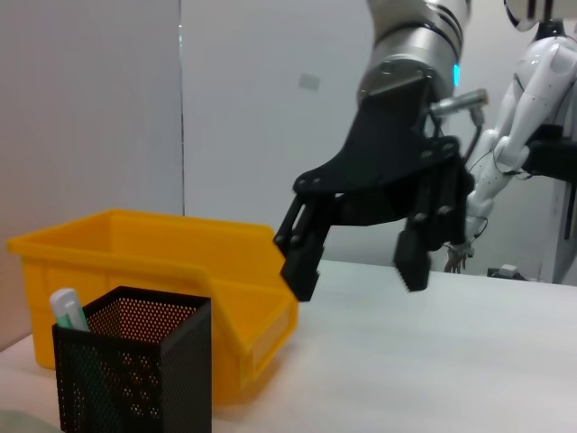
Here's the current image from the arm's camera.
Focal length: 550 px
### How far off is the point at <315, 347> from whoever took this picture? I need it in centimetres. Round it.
Around 55 centimetres.

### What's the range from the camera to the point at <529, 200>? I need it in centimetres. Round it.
It's about 244 centimetres away.

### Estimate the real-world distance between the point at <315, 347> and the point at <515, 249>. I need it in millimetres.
It's about 2187 millimetres.

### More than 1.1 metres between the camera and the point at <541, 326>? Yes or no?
No.

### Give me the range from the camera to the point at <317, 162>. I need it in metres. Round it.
Roughly 0.83 metres.

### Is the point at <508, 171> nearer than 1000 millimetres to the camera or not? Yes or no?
No.

